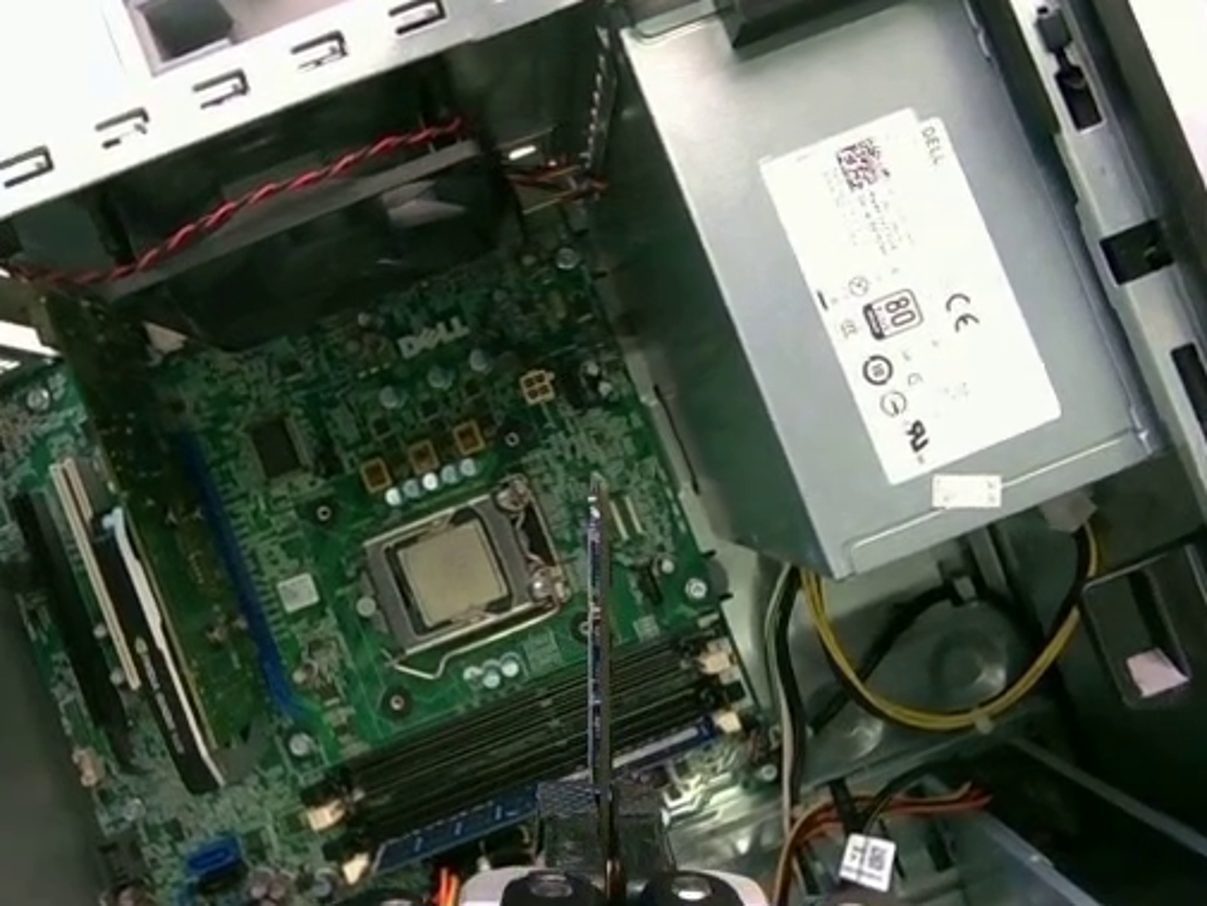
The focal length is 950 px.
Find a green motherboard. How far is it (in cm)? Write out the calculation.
Pixel: (295, 558)
Edges: (36, 654), (657, 447)
Size in pixels = √((657 - 36)² + (654 - 447)²) = 655 px
Actual size ≈ 24.3 cm
Depth = focal length × actual size / size in pixels = 950 × 24.3 / 655 = 35.2 cm
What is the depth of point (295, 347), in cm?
35.2
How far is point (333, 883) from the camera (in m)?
0.34
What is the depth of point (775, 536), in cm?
25.6
